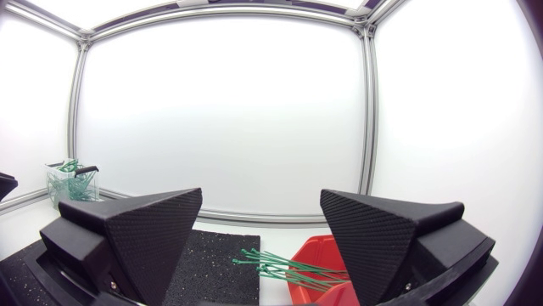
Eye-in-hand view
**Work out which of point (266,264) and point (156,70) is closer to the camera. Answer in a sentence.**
That's point (266,264).

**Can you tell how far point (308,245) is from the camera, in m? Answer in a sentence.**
That's 0.326 meters.

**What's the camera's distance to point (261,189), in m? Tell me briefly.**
0.648 meters from the camera.

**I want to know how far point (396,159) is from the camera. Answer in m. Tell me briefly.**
Around 0.475 meters.

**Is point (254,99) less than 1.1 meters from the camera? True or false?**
True.

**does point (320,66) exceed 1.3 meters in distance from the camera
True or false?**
False.

